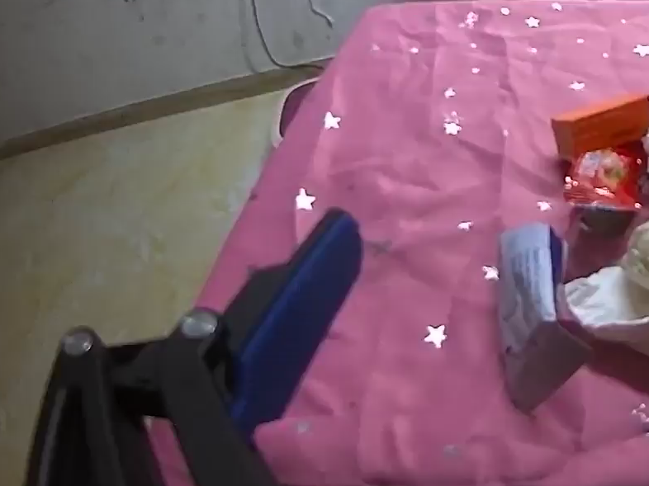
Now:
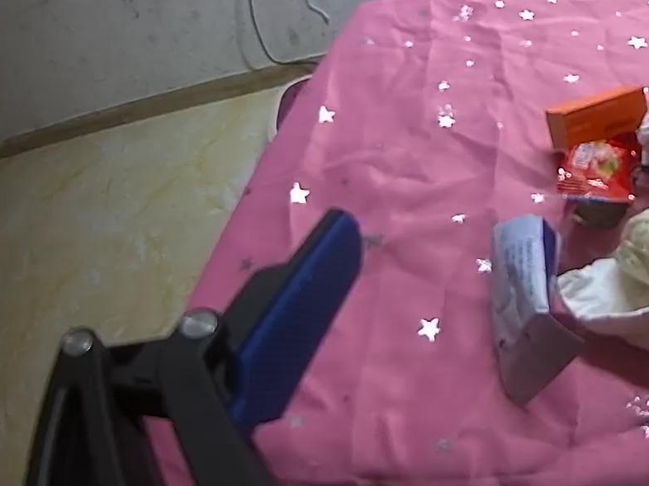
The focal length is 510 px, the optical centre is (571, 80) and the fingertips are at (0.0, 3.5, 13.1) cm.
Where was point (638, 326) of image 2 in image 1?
[645, 333]
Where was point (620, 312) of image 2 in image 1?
[626, 320]
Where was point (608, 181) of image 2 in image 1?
[615, 189]
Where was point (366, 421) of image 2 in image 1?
[373, 427]
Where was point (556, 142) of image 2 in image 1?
[563, 150]
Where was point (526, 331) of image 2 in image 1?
[533, 338]
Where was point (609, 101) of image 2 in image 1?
[616, 109]
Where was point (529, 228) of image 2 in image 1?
[537, 237]
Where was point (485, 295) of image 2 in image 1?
[491, 302]
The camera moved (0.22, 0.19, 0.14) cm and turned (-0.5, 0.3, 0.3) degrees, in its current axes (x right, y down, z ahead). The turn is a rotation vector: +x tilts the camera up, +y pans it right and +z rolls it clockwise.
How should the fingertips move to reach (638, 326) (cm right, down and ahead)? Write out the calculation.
Same point in image 1: (645, 333)
Lens distortion: too large to triangulate
Estimated depth ≈ 17.3 cm
Right of the camera ≈ 2.5 cm
Down from the camera ≈ 9.2 cm
Offset = (right, down, depth) - fingertips = (2.5, 9.2, 17.3) - (0.0, 3.5, 13.1) = (2.5, 5.7, 4.2) cm
If I closed now, would that point be between the fingertips? no
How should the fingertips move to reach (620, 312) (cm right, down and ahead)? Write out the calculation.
Same point in image 1: (626, 320)
Lens distortion: too large to triangulate
Estimated depth ≈ 18.2 cm
Right of the camera ≈ 1.9 cm
Down from the camera ≈ 9.0 cm
Offset = (right, down, depth) - fingertips = (1.9, 9.0, 18.2) - (0.0, 3.5, 13.1) = (1.9, 5.5, 5.1) cm
If I closed now, would that point be between the fingertips? no
